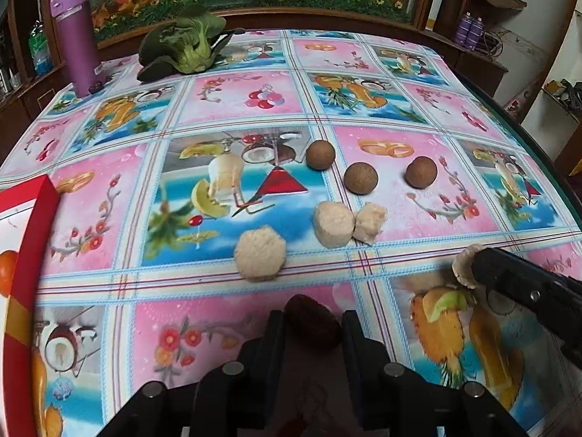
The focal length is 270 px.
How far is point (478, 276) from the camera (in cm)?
11.3
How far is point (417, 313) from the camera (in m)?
0.137
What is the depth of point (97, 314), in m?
0.113
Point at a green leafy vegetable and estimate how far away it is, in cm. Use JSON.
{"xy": [183, 43], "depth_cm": 22.8}
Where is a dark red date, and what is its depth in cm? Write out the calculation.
Location: (312, 321)
Edges: (299, 340), (326, 307)
Size in the image = √((326 − 299)² + (340 − 307)²) = 43 px
Real size ≈ 2.0 cm
Depth = focal length × real size / size in the image = 270 × 2.0 / 43 = 12.6 cm
